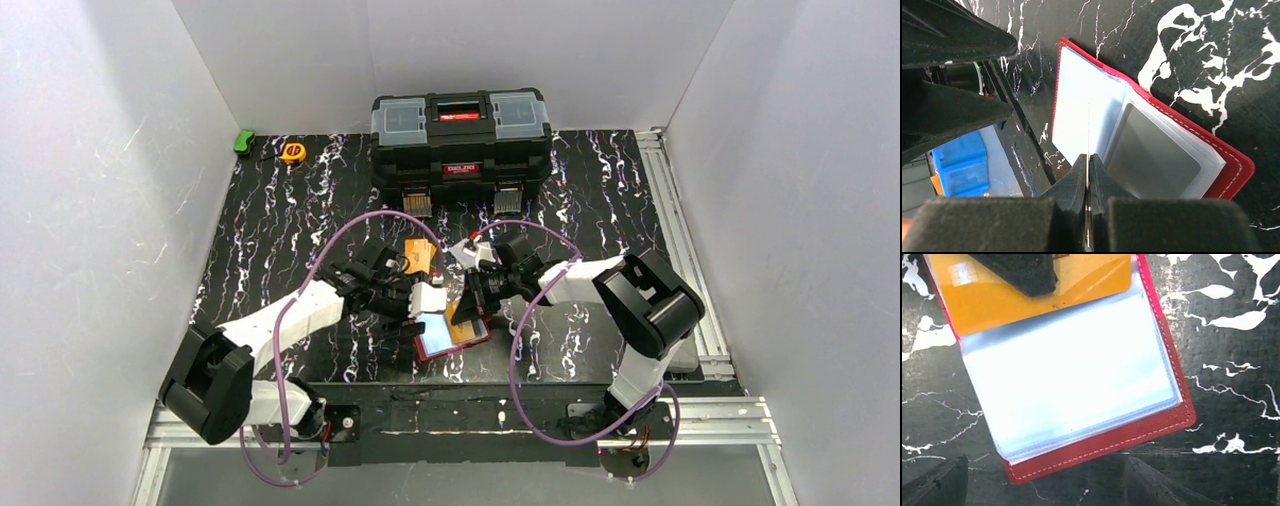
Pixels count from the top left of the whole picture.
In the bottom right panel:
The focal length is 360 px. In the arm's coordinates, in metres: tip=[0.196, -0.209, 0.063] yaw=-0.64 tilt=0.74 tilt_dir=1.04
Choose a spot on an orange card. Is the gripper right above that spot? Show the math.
Orange card: at (1036, 309)
Spot straight below the gripper: (1051, 445)
Offset right in the picture ≈ -0.005 m
Offset up in the picture ≈ 0.066 m
Picture right, in the arm's axes = (cos(yaw), sin(yaw)) = (cos(-0.64), sin(-0.64)) = (0.802, -0.597)
Picture up, in the arm's axes = (-sin(yaw), cos(yaw)) = (0.597, 0.802)
Move = offset right × picture right + offset up × picture up = -0.005 × (0.802, -0.597) + 0.066 × (0.597, 0.802) = (0.035, 0.056) m
New position = tip + move = (0.196, -0.209) + (0.035, 0.056) = (0.231, -0.153) m
Distance to move = √(0.035² + 0.056²) = 0.066 m
Lined up (within 0.02 m)? 0.066 ≥ 0.02, so no
